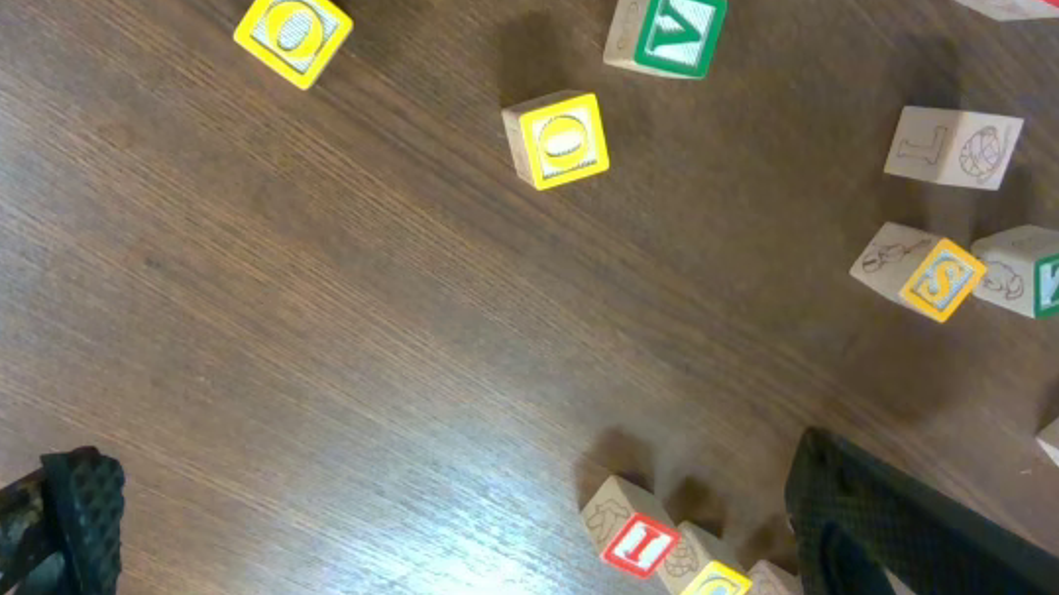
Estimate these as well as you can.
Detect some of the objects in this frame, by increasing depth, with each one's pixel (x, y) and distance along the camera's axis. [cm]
- wooden toy block: [558, 138]; 24.1 cm
- wooden toy block: [957, 148]; 26.2 cm
- wooden toy block: [926, 273]; 27.7 cm
- yellow letter block: [949, 273]; 27.8 cm
- wooden toy block: [631, 531]; 29.9 cm

